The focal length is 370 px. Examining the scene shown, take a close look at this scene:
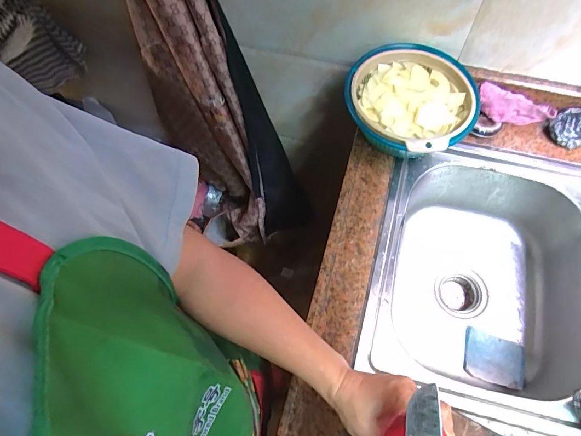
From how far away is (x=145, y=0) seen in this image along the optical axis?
630 millimetres

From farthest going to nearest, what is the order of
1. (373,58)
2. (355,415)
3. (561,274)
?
(561,274)
(373,58)
(355,415)

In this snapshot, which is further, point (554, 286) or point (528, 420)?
point (554, 286)

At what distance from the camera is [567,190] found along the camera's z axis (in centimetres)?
63.7

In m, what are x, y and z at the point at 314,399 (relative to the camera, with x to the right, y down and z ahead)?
(0.036, 0.255, 0.528)

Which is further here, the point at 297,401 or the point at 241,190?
the point at 241,190

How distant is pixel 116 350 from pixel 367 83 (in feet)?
1.936

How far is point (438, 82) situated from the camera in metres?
0.651

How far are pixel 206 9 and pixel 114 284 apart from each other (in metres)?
0.553

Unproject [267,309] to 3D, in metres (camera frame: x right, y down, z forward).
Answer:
(-0.023, 0.100, 0.412)

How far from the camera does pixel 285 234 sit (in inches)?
54.99

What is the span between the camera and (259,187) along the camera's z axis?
92.5cm

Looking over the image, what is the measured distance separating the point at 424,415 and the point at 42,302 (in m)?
0.310

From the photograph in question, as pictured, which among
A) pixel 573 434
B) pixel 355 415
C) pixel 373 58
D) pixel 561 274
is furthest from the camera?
pixel 561 274

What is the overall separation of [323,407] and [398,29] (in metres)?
0.641

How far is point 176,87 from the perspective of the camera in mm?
796

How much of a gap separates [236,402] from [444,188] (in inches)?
24.01

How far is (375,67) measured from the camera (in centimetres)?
65.8

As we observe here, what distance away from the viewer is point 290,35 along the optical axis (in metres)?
0.739

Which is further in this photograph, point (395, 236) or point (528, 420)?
point (395, 236)

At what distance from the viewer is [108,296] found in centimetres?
23.3

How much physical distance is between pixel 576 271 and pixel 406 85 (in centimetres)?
50.0

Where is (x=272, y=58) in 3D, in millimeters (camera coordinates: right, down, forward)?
(-34, -337, 788)
